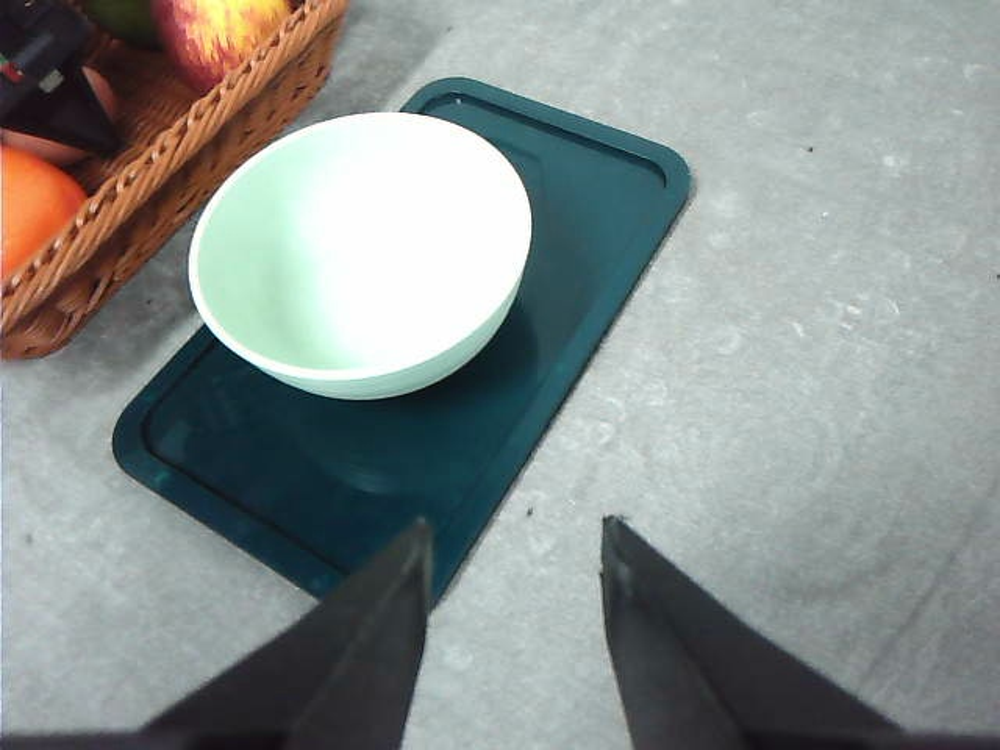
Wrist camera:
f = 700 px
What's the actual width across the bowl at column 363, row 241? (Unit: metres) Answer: 0.129 metres
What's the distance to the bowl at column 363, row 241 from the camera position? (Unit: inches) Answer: 12.8 inches
